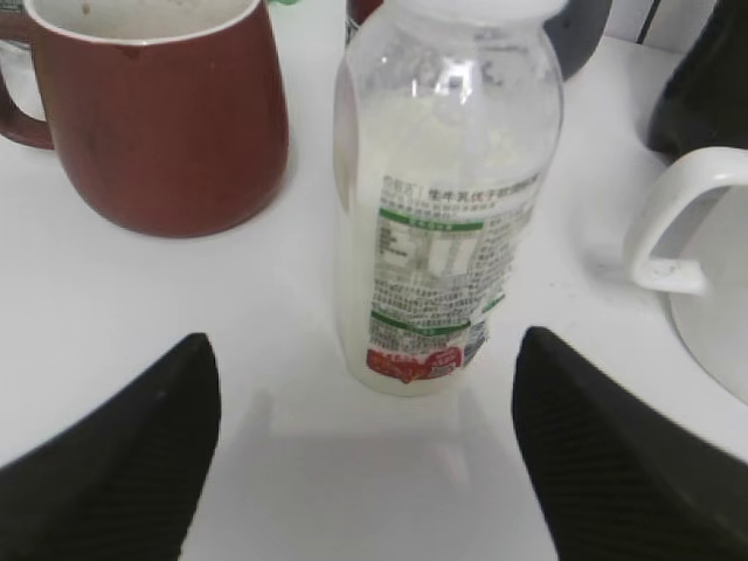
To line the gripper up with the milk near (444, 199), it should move sixteen millimetres right and thirty-four millimetres up.
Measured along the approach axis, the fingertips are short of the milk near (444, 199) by eighteen millimetres.
